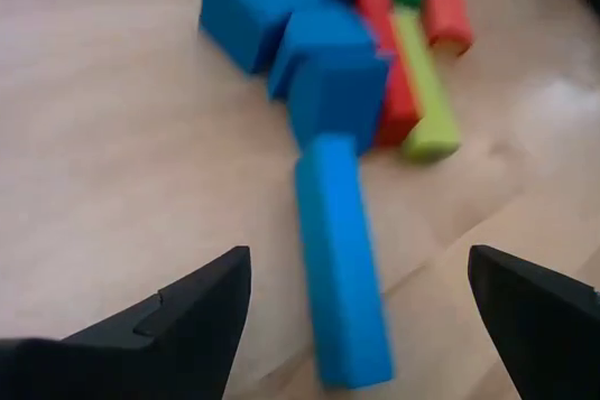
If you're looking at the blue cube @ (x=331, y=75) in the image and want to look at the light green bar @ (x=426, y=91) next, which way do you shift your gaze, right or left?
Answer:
right
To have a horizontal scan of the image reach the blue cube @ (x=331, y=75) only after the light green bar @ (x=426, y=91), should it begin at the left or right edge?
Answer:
right
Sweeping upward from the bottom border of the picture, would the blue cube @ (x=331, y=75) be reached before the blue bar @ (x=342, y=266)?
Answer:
no
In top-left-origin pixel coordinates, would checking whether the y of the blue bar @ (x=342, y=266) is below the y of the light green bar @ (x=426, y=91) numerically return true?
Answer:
no
